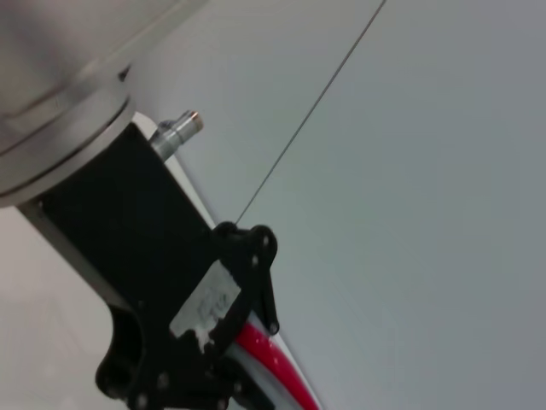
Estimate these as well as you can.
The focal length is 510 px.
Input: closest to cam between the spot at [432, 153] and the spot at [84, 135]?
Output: the spot at [84, 135]
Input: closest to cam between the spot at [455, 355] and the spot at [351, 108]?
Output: the spot at [455, 355]
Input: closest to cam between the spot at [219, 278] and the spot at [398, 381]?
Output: the spot at [219, 278]
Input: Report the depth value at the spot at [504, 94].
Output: 38.9 cm
